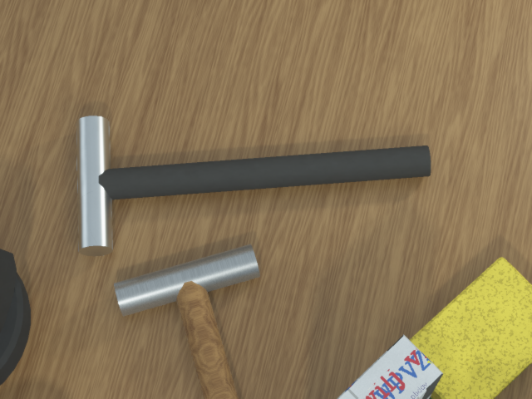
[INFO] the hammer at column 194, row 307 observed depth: 36 inches
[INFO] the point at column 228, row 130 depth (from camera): 39 inches
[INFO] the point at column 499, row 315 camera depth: 35 inches
